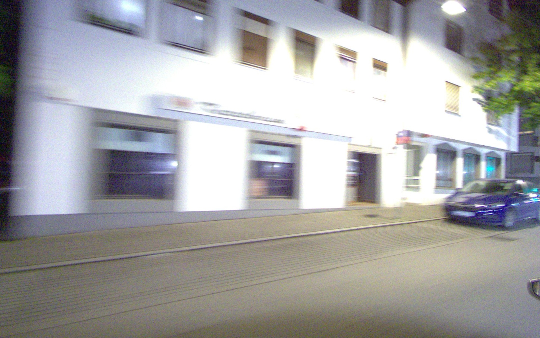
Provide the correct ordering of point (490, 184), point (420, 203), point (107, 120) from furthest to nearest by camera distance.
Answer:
point (420, 203) > point (490, 184) > point (107, 120)

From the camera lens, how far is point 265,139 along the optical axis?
8.77 m

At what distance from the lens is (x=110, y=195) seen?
266 inches

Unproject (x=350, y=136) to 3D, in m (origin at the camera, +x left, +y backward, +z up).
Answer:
(-3.01, -10.61, 1.28)

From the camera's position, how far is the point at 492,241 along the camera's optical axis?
6.36 meters

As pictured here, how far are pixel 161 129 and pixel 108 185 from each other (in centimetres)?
184

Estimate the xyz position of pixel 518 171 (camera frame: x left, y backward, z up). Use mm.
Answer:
(-21025, -23634, -31)

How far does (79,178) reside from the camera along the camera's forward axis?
6296 mm

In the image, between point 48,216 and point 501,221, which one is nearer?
point 48,216

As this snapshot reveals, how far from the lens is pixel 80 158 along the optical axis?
632 cm

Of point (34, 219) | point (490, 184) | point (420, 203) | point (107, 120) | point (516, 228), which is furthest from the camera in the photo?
point (420, 203)

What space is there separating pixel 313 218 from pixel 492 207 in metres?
5.24

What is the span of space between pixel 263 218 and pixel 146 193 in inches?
130

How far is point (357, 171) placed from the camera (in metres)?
11.9

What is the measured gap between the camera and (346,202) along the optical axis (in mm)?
10527

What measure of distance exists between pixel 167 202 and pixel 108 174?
4.97 ft

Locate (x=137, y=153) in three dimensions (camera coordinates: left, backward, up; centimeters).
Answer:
(350, -719, 44)

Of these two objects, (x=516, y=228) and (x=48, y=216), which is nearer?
(x=48, y=216)

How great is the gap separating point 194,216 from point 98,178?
2.49m

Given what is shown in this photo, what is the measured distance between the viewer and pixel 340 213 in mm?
9244

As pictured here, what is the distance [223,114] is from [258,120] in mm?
1160

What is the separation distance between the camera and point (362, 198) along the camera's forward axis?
11960 mm
